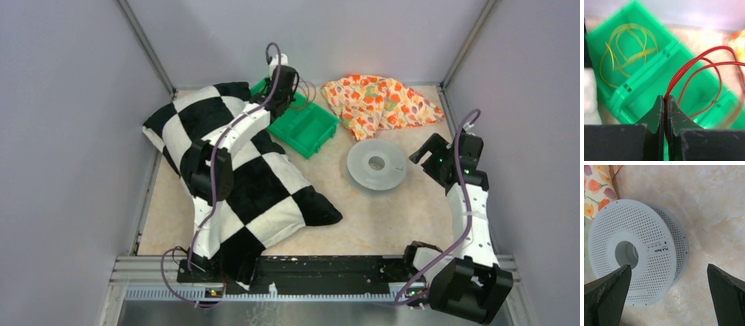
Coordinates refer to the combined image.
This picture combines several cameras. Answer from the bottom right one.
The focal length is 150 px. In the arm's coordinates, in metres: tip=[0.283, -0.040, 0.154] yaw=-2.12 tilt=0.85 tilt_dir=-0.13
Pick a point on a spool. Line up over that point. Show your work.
Spool: at (648, 232)
Where the gripper would land: (700, 249)
Gap right in the image ≈ -0.072 m
Gap up in the image ≈ 0.032 m
Image right, in the arm's axes = (cos(yaw), sin(yaw)) = (cos(-2.12), sin(-2.12)) = (-0.522, -0.853)
Image up, in the arm's axes = (-sin(yaw), cos(yaw)) = (0.853, -0.522)
Move = gap right · image right + gap up · image up = -0.072 · (-0.522, -0.853) + 0.032 · (0.853, -0.522) = (0.065, 0.045) m
Goal = tip + move = (0.283, -0.040) + (0.065, 0.045) = (0.348, 0.005) m
Distance to move = √(0.065² + 0.045²) = 0.079 m
Lined up before moving (within 0.02 m)? 0.079 ≥ 0.02, so no
